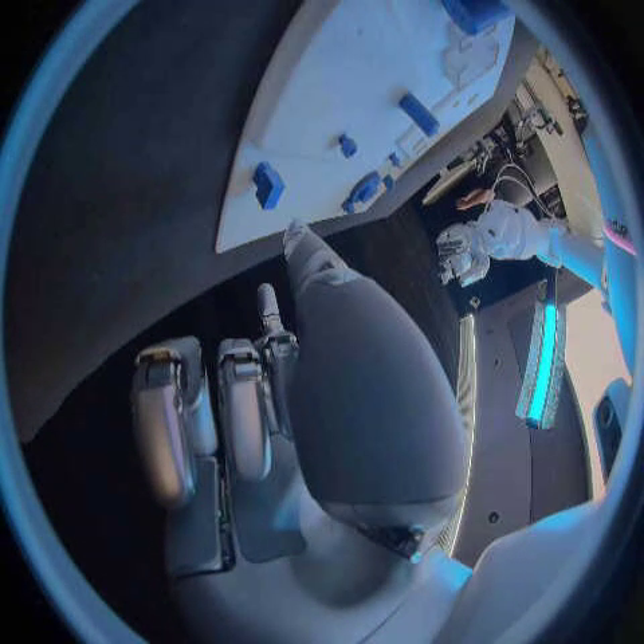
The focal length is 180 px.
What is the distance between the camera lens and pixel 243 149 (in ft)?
0.317

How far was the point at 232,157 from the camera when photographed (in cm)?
10.2

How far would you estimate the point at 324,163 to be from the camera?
16.2cm

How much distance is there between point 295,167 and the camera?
0.143 metres

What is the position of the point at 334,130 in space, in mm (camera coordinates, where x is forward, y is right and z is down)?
(113, 14, -123)

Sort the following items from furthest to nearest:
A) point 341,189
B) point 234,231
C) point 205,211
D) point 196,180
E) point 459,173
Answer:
point 459,173 > point 341,189 > point 234,231 > point 205,211 > point 196,180

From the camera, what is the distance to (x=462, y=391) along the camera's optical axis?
1524 mm

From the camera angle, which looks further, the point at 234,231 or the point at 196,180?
the point at 234,231

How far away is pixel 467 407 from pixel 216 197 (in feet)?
7.014

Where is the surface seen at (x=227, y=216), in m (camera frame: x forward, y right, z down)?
(0.143, -0.082, -0.078)

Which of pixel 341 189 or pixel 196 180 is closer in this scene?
pixel 196 180

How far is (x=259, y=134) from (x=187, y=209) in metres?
0.074

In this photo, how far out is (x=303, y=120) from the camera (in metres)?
0.090

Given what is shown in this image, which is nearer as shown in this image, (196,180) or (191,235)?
(196,180)

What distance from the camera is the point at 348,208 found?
0.962ft

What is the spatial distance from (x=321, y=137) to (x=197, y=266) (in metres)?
0.166

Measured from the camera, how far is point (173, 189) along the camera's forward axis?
0.087 metres

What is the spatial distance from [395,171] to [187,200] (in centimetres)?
36.5

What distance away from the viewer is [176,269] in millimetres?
150

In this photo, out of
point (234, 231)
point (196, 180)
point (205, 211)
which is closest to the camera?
point (196, 180)

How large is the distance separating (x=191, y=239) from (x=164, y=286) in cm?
6.0

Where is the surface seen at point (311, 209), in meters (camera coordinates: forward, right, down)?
(0.245, -0.007, -0.131)

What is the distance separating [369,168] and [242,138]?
0.212 metres
